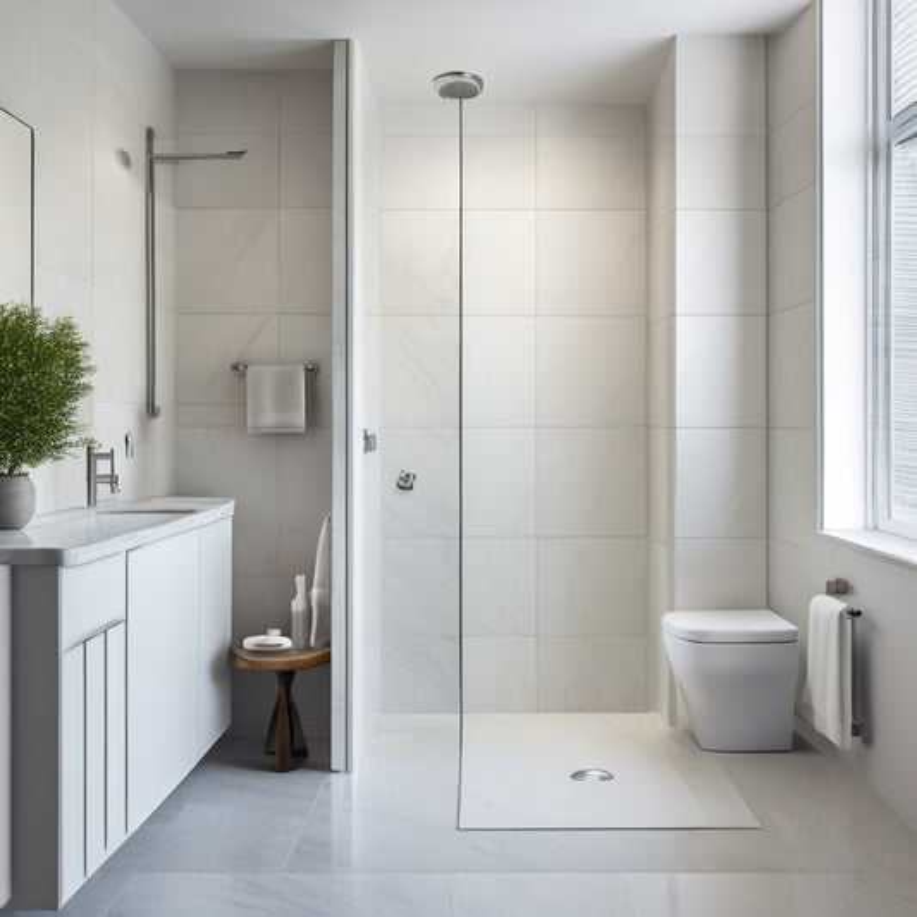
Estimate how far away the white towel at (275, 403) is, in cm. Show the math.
Edge pixels: (275, 364), (275, 433)
True size ≈ 24.0 cm
Apparent size = 433 − 364 = 69 px
Focal length ≈ 970 px
Depth = focal length × true size ÷ apparent size = 970 × 24.0 ÷ 69 = 337.4 cm
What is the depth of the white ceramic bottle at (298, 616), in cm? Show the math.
Edge pixels: (300, 573), (299, 650)
True size ≈ 25.2 cm
Apparent size = √((300 − 299)² + (650 − 573)²) = 77 px
Depth = focal length × true size ÷ apparent size = 970 × 25.2 ÷ 77 = 317.5 cm
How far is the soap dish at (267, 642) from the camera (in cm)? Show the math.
Edge pixels: (242, 642), (292, 642)
True size ≈ 16.1 cm
Apparent size = 292 − 242 = 50 px
Depth = focal length × true size ÷ apparent size = 970 × 16.1 ÷ 50 = 312.3 cm
